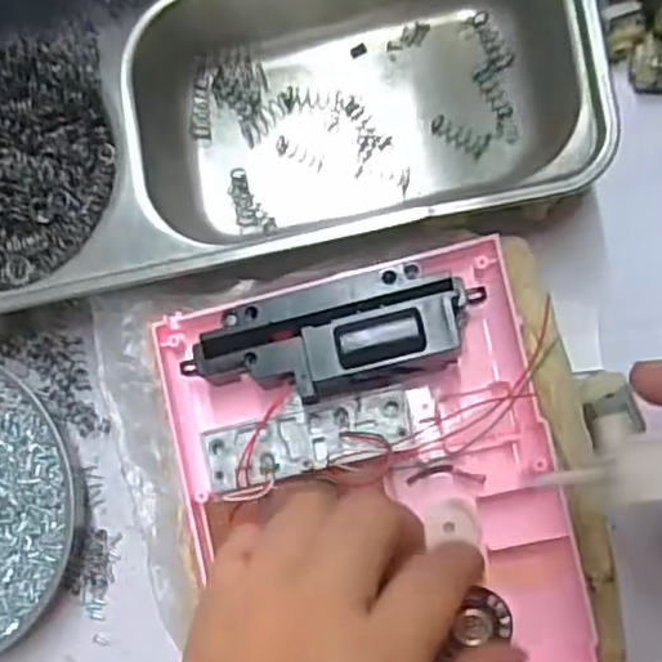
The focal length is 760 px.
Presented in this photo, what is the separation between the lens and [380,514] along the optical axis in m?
0.23

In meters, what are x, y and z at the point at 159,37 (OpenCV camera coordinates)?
(-0.068, -0.110, 0.320)

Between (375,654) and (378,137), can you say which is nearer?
(375,654)

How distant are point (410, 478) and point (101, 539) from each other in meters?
0.14

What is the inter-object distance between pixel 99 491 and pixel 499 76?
0.766 ft

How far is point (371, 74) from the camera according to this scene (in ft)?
1.10

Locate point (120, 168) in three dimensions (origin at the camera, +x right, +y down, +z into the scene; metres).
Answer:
(-0.082, -0.060, 0.304)

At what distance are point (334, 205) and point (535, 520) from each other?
5.84 inches

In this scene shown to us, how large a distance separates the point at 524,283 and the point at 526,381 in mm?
35

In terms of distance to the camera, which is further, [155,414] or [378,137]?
[378,137]

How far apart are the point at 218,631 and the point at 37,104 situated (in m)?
0.21

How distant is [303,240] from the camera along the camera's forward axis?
0.992 ft

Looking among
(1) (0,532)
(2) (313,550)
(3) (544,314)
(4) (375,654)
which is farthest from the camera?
(1) (0,532)

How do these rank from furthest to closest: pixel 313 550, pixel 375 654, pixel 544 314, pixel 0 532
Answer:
1. pixel 0 532
2. pixel 544 314
3. pixel 313 550
4. pixel 375 654

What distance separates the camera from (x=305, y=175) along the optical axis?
0.33 metres

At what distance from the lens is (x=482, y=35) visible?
0.33m

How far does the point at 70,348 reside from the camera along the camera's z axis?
327 millimetres

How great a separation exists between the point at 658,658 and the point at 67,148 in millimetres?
305

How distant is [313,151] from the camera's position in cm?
33.0

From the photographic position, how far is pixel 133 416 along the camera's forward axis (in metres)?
0.29

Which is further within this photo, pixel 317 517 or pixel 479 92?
pixel 479 92

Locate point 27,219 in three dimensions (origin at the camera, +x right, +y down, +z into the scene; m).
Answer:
(-0.119, -0.041, 0.303)

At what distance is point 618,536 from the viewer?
295mm
